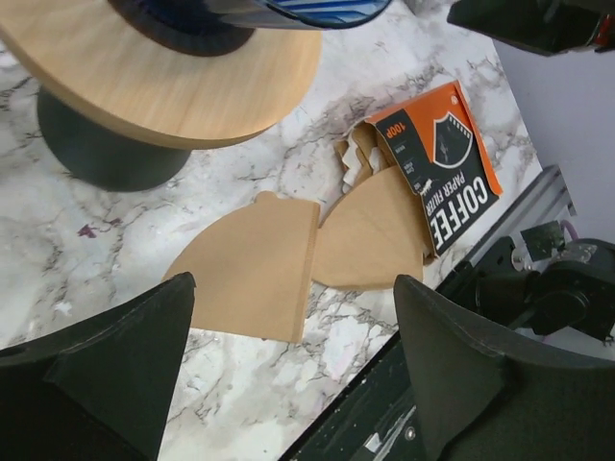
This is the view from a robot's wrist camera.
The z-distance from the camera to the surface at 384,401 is 34.8 centimeters.
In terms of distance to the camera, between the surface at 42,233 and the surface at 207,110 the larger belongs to the surface at 42,233.
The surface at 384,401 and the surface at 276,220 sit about 19.7 centimeters from each other.
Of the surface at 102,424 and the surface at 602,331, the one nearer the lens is the surface at 102,424.
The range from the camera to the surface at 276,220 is 30.5 centimeters.
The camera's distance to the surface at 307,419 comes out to 29.9 centimeters.
